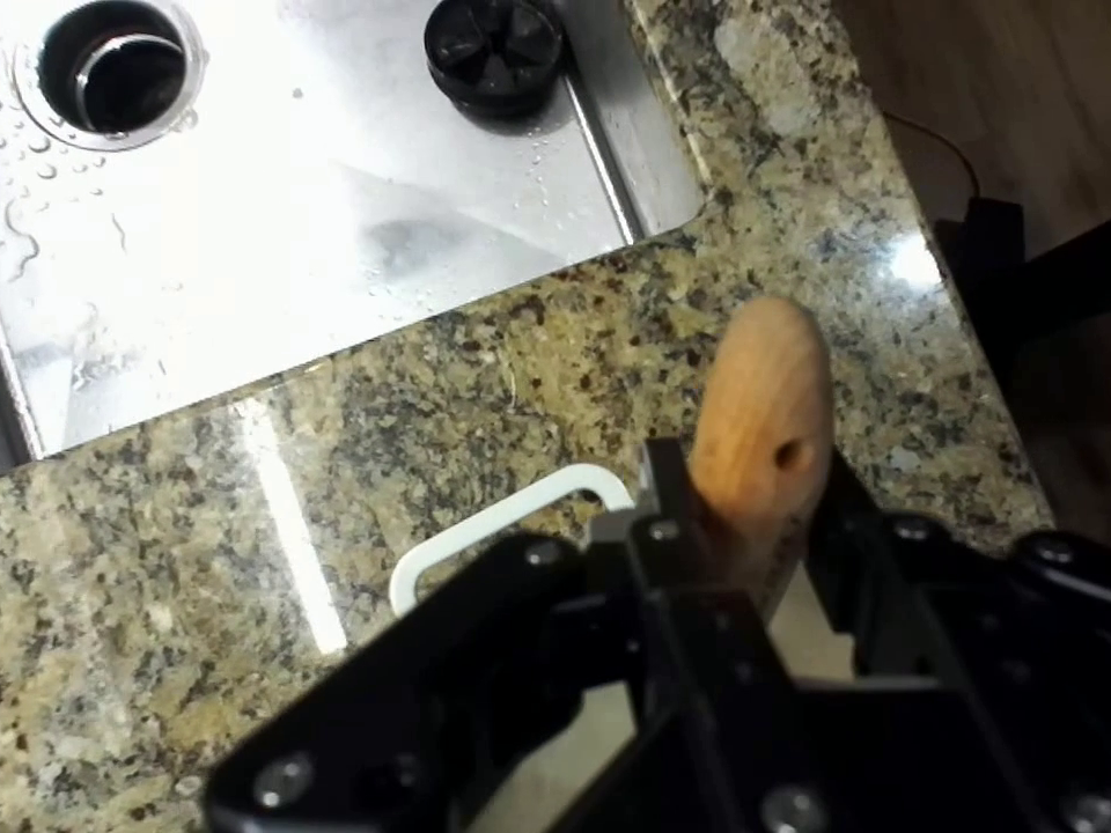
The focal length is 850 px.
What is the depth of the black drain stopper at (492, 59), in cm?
51.0
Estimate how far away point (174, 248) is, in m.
0.526
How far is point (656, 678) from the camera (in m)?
0.106
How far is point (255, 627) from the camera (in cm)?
35.2
